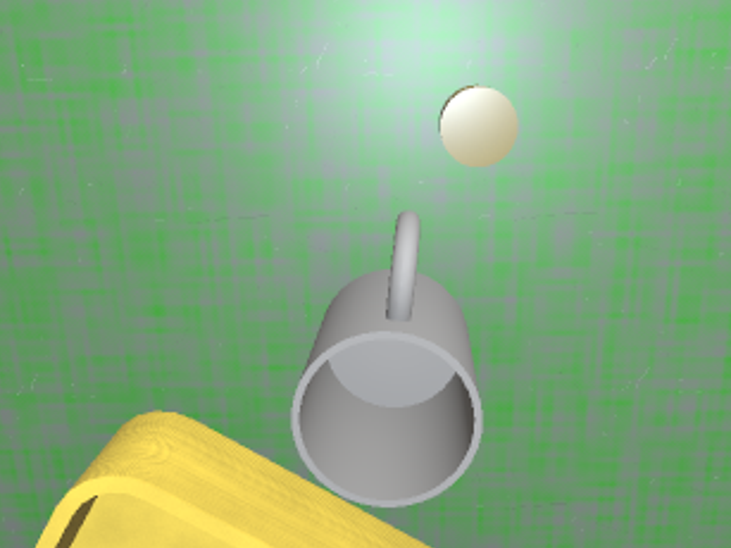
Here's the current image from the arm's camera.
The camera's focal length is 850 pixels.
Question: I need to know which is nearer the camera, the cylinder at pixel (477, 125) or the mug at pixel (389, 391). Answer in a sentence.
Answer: The cylinder is nearer.

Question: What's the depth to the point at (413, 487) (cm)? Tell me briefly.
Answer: About 33.5 centimetres.

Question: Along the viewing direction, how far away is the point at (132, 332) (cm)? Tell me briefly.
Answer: Maybe 42.3 centimetres.

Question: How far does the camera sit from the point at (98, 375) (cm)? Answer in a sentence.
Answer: I'd estimate 43.0 centimetres.

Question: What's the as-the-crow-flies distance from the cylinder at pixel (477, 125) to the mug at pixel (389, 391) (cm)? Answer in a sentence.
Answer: They're about 13.8 centimetres apart.

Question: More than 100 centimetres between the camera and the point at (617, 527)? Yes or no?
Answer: No.

